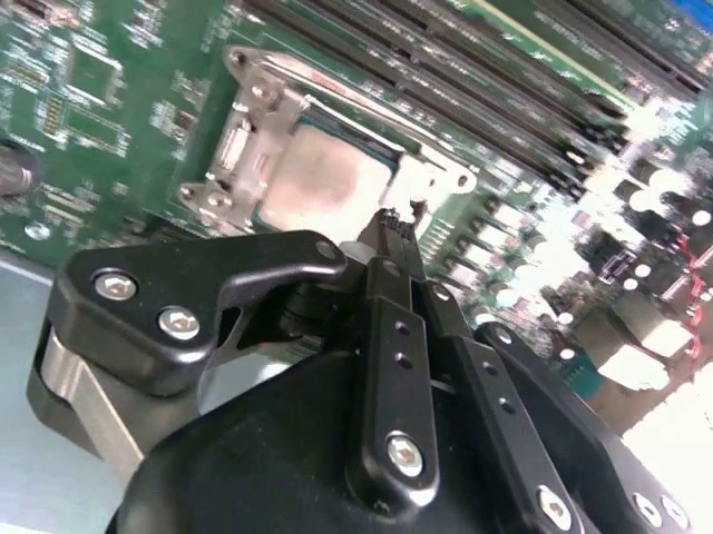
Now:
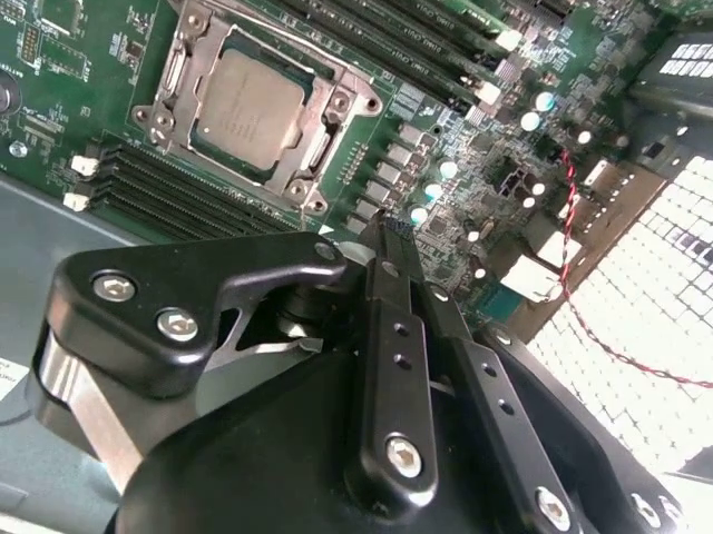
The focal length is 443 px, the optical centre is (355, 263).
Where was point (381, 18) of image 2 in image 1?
[482, 87]
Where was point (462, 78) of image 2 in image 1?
[568, 153]
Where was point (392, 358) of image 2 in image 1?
on the gripper
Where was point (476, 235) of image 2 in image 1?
[568, 317]
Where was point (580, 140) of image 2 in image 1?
[696, 221]
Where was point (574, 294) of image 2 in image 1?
[683, 385]
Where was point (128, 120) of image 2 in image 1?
[172, 198]
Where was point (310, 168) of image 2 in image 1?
hidden
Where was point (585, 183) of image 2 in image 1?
[695, 265]
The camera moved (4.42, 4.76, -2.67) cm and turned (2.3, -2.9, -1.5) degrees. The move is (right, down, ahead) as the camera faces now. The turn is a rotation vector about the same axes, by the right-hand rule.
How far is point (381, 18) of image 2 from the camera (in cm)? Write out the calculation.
In image 1: (482, 87)
Lens distortion: small
Without the rotation = (482, 87) rotated by (-2.3, 2.9, 1.5) degrees = (509, 108)
Disparity in x = 509 - 381 = 128 px
Pixels from centre = 509 - 355 = 154 px
Depth = (focal length * move right - pixels from centre * move ahead) / disparity = (443 * 4.42 - 154 * (-2.67)) / 128 = (1958.06 - (-411.18)) / 128 = 2369.24 / 128 = 18.5 cm
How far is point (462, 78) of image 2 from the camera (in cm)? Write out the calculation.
In image 1: (568, 153)
Lens distortion: small
Without the rotation = (568, 153) rotated by (-2.3, 2.9, 1.5) degrees = (597, 175)
Disparity in x = 597 - 462 = 135 px
Pixels from centre = 597 - 355 = 242 px
Depth = (focal length * move right - pixels from centre * move ahead) / disparity = (443 * 4.42 - 242 * (-2.67)) / 135 = (1958.06 - (-646.14)) / 135 = 2604.2 / 135 = 19.3 cm
